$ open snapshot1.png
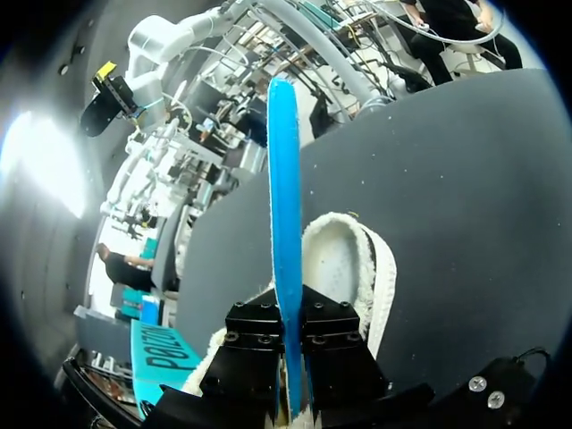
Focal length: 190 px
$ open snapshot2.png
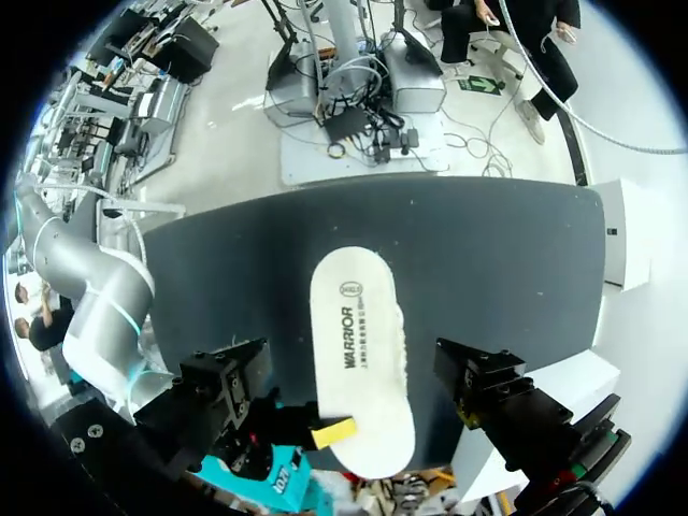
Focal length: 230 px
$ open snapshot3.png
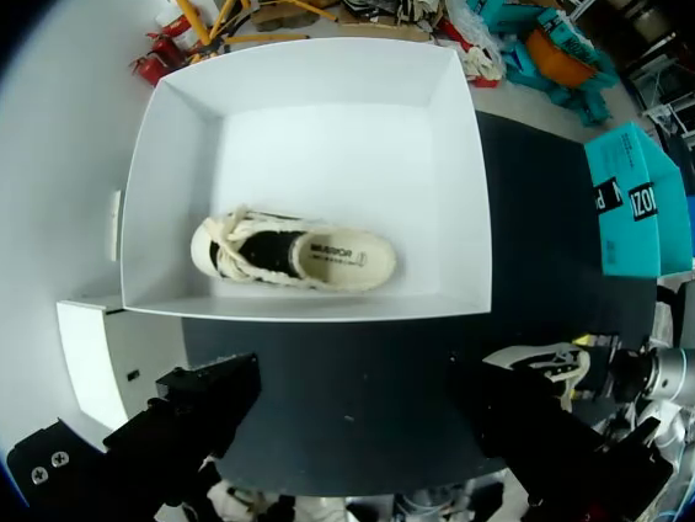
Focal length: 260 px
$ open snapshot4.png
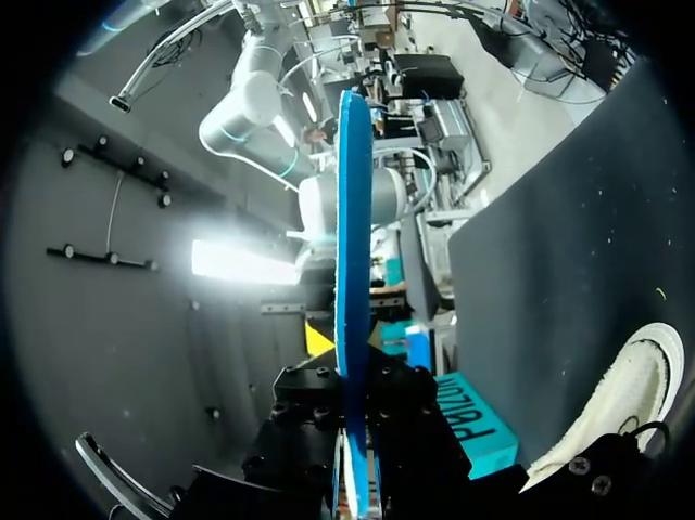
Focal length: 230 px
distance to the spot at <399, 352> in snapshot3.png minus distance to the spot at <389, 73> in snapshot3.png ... 7.0 centimeters
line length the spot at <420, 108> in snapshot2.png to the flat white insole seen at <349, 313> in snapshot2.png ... 106.6 centimeters
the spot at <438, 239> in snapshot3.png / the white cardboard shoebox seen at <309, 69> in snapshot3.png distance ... 28.7 centimeters
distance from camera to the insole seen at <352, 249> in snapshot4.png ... 7.0 centimeters
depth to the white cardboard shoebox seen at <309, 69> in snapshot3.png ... 26.5 centimeters
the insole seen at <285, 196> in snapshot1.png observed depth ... 6.8 centimeters
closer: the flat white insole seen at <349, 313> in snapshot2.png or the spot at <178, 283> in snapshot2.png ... the flat white insole seen at <349, 313> in snapshot2.png
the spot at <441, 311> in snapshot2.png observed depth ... 34.3 centimeters
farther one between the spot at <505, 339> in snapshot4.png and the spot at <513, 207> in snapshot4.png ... the spot at <505, 339> in snapshot4.png
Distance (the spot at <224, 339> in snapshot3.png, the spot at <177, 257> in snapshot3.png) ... 13.8 centimeters
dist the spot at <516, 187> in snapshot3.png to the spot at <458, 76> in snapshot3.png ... 21.4 centimeters
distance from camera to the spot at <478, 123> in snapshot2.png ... 93.8 centimeters
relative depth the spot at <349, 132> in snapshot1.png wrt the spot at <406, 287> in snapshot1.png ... 11.3 centimeters
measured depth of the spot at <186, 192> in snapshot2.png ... 119.2 centimeters
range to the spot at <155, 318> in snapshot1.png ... 92.7 centimeters
